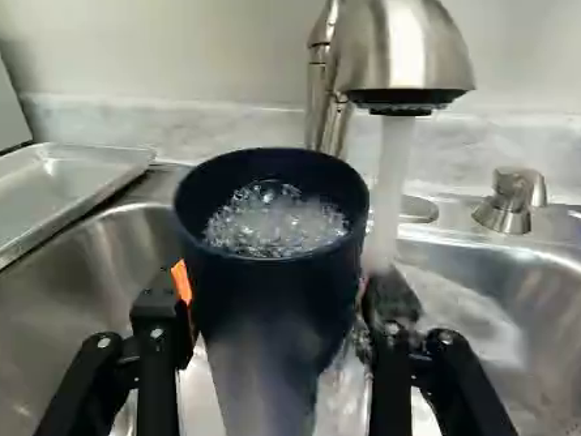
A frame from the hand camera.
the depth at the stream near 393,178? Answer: Approximately 0.14 meters
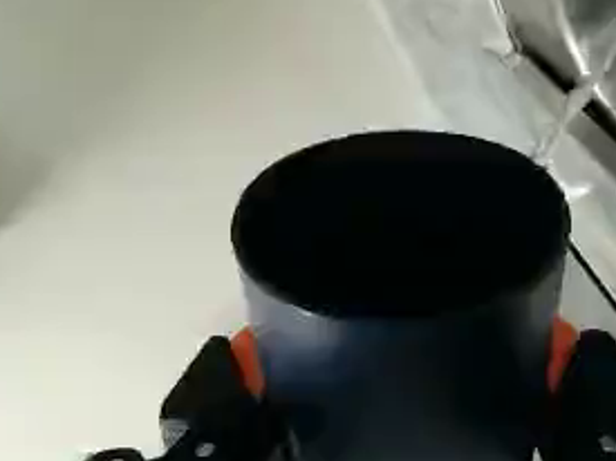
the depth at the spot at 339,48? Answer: Approximately 0.47 meters
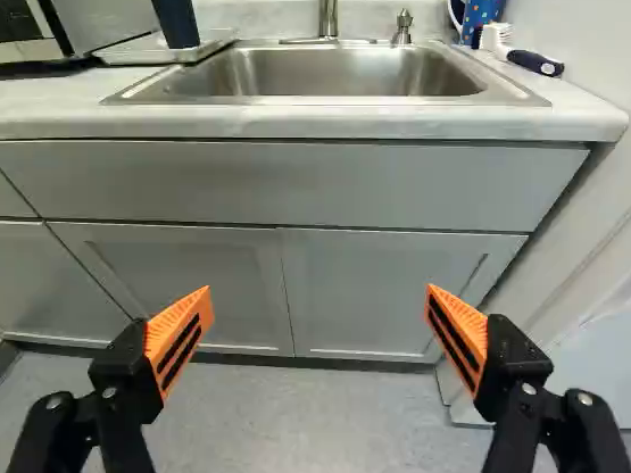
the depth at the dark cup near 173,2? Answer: Approximately 0.53 meters
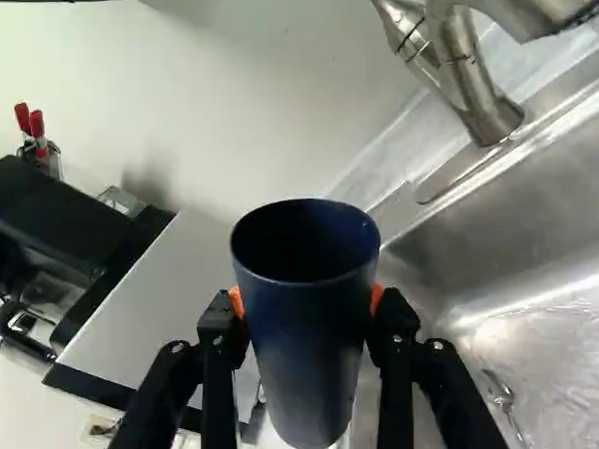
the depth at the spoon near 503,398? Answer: Approximately 0.31 meters
